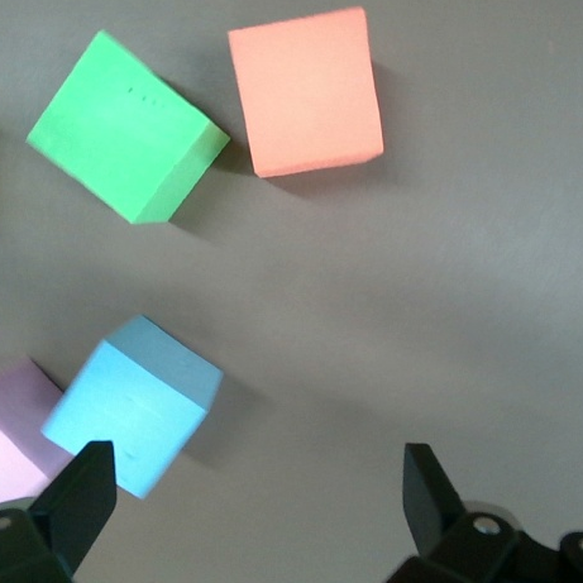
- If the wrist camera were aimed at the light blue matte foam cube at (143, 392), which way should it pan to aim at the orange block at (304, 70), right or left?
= right
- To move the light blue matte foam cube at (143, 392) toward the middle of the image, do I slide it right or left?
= right
